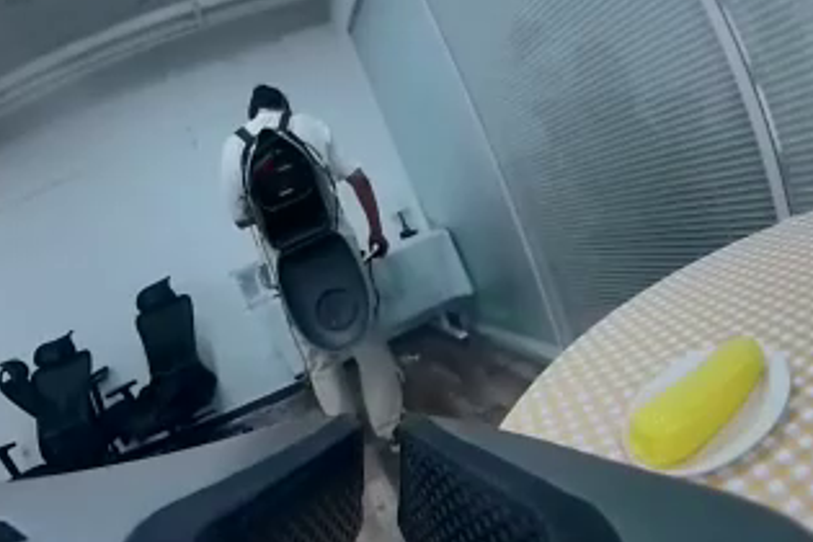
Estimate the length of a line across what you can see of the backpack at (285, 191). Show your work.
Physical size ~ 44.9 cm
Endpoints: (261, 130), (305, 240)
Size in pixels = sqrt((305 - 261)**2 + (240 - 130)**2) = 118 px
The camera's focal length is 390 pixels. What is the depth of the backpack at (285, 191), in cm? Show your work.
Distance from the camera = focal length * physical size / size in pixels = 390 * 44.9 / 118 = 148.4 cm
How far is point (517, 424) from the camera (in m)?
0.371
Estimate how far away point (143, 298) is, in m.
2.291
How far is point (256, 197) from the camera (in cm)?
141.2
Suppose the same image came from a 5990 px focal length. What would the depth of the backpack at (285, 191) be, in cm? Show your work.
Distance from the camera = focal length * physical size / size in pixels = 5990 * 44.9 / 118 = 2279.2 cm
